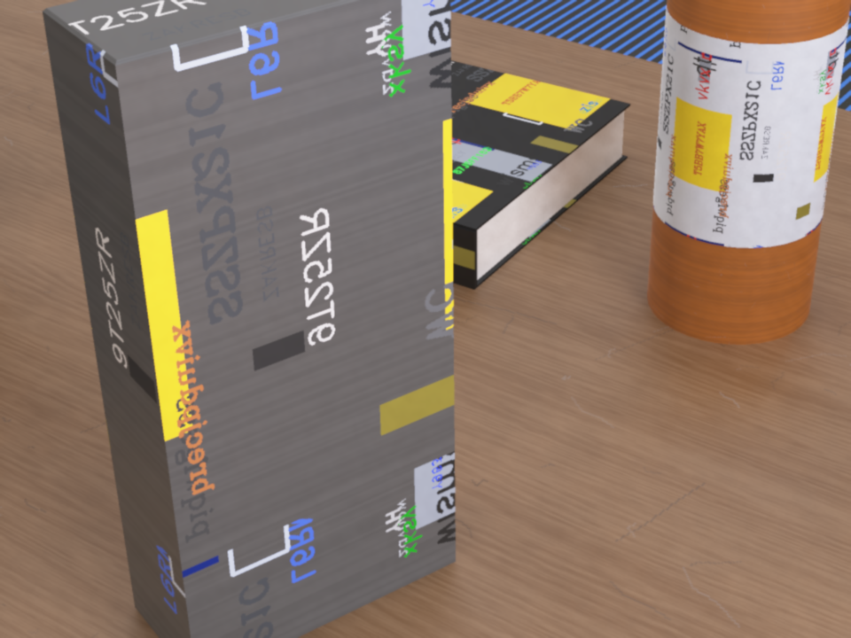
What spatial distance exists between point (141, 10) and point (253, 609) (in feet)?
0.547

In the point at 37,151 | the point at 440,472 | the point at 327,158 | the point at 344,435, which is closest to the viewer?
the point at 327,158

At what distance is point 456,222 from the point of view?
0.596m

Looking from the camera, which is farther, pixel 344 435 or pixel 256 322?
pixel 344 435

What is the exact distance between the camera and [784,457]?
1.691ft

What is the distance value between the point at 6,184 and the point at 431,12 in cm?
35.6

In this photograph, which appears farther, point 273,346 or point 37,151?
point 37,151

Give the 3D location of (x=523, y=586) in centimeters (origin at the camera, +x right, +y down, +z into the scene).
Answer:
(2.9, 7.8, 46.6)

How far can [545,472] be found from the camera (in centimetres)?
51.1

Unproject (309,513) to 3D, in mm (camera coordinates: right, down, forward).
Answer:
(-31, 52, 430)

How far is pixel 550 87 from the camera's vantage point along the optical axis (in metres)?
0.697

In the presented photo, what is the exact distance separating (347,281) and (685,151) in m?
0.184

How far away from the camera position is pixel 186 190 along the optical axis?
36.0 cm

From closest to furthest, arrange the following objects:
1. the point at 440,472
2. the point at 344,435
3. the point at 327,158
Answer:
the point at 327,158
the point at 344,435
the point at 440,472

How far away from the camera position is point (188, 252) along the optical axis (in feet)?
1.207

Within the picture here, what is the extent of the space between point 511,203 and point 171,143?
27.8cm

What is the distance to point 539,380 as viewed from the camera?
554 mm

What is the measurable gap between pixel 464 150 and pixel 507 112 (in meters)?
0.039

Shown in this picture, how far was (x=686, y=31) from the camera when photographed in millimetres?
522

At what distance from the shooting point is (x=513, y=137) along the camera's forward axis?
0.656 meters

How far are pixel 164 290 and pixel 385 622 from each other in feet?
0.445

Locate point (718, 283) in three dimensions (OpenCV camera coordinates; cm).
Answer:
(10.3, -1.2, 55.9)

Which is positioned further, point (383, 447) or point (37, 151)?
point (37, 151)
